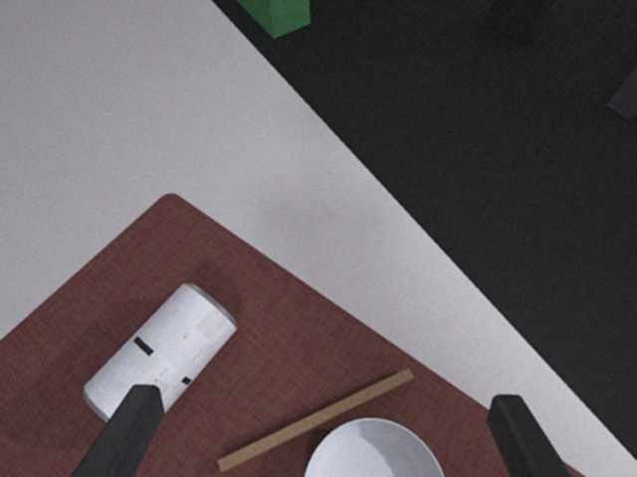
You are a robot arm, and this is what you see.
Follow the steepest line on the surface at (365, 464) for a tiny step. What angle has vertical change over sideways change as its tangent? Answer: 0°.
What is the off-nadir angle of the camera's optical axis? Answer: 29°.
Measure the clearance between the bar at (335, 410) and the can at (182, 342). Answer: 2.4 inches.
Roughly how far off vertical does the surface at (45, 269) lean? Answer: 90°.
